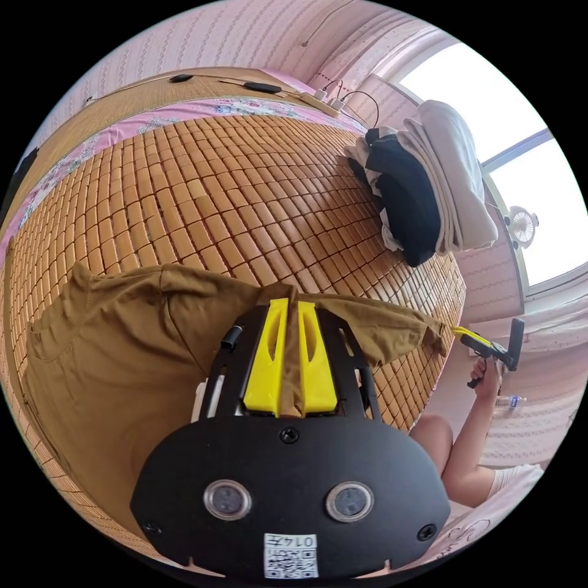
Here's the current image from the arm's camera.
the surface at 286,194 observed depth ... 10.9 inches.
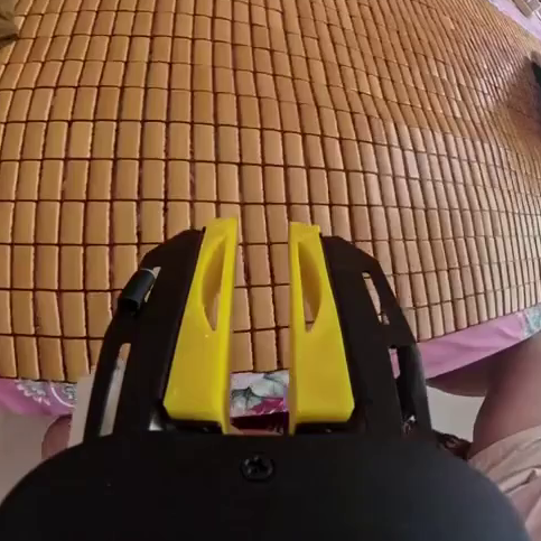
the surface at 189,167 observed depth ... 11.9 inches.
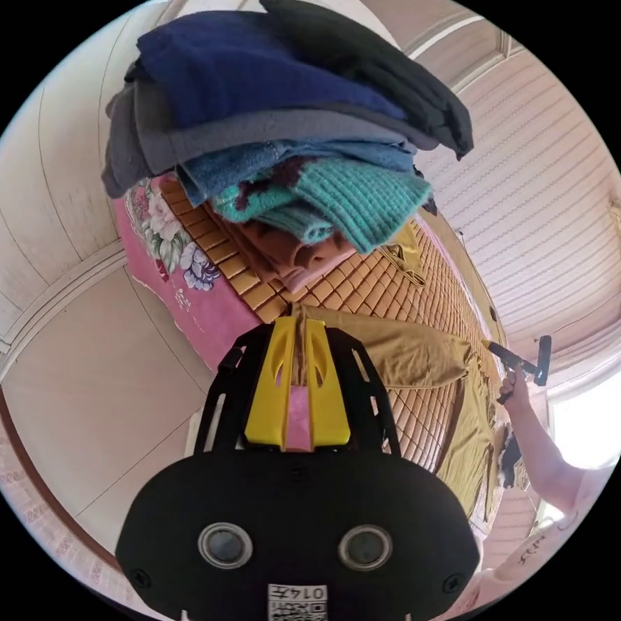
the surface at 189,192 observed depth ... 4.5 inches.
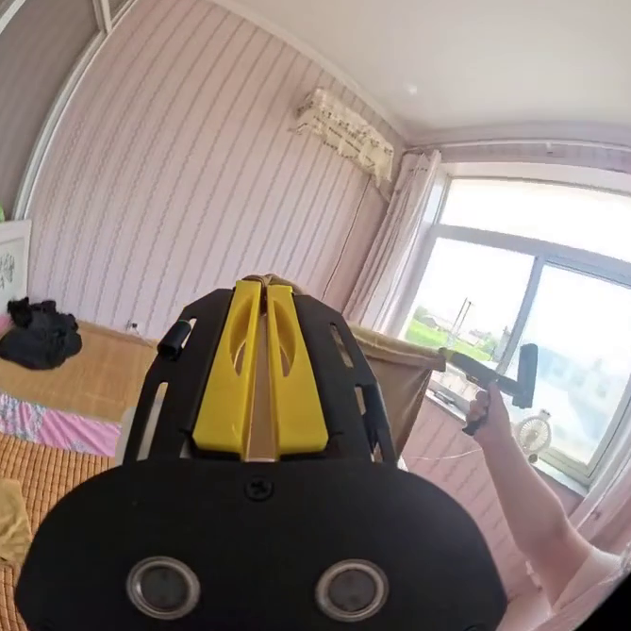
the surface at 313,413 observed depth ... 2.8 inches.
